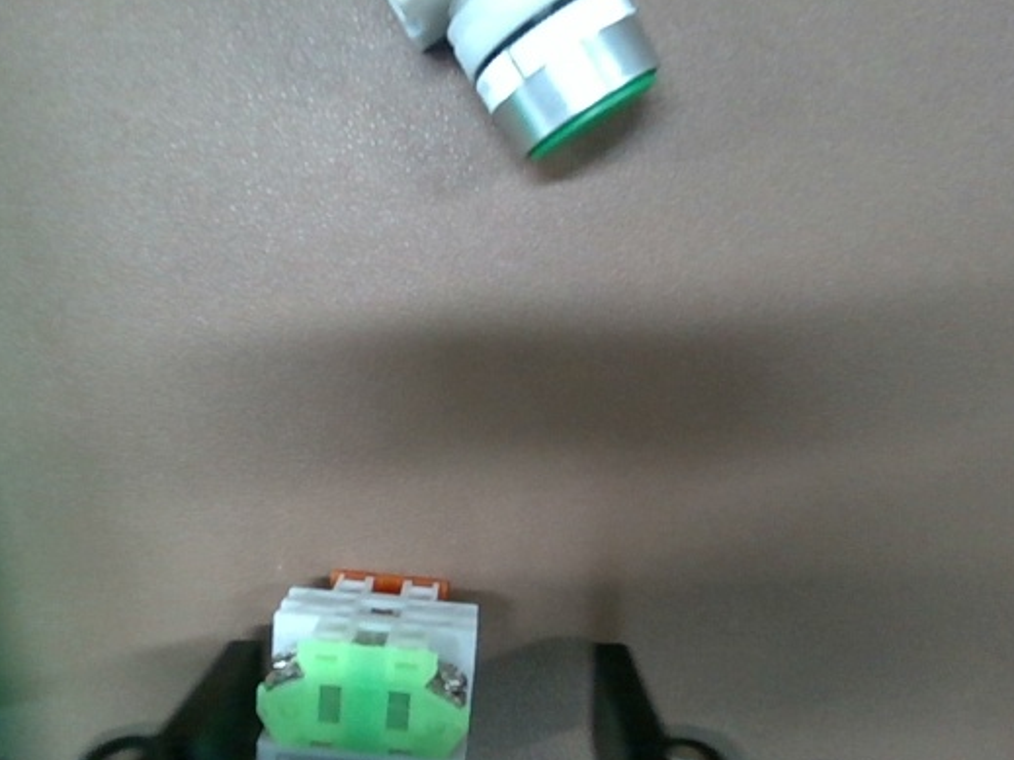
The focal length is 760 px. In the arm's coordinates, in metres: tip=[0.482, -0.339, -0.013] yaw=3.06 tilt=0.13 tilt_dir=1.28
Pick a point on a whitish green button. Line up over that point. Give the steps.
Whitish green button: pixel (362, 721)
Where the gripper would land: (427, 675)
Gap right in the picture ≈ -0.008 m
Gap up in the picture ≈ 0.011 m (measured parallel to the ground, though from here the point appears below the landing spot)
Picture right, in the arm's axes = (cos(yaw), sin(yaw)) = (cos(3.06), sin(3.06)) = (-0.997, 0.082)
Picture up, in the arm's axes = (-sin(yaw), cos(yaw)) = (-0.082, -0.997)
Move = gap right × picture right + gap up × picture up = -0.008 × (-0.997, 0.082) + 0.011 × (-0.082, -0.997) = (0.007, -0.012) m
New position = tip + move = (0.482, -0.339) + (0.007, -0.012) = (0.489, -0.351) m
Distance to move = √(0.007² + (-0.012)²) = 0.014 m
Lined up to begin with (within 0.02 m)? 0.014 < 0.02, so yes
